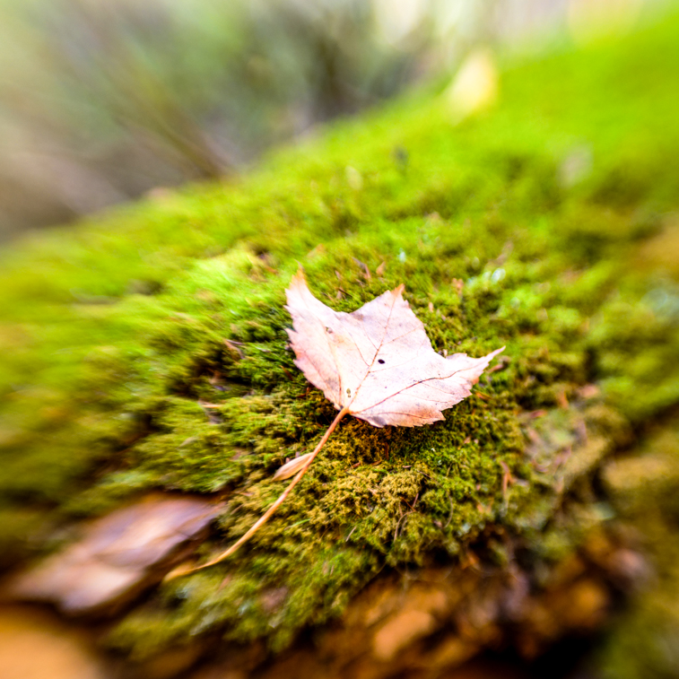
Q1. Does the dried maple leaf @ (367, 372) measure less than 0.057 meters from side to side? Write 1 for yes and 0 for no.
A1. 1

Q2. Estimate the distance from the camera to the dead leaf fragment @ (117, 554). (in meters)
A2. 0.104

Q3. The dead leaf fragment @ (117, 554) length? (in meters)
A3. 0.047

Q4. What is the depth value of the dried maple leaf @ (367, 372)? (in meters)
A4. 0.116

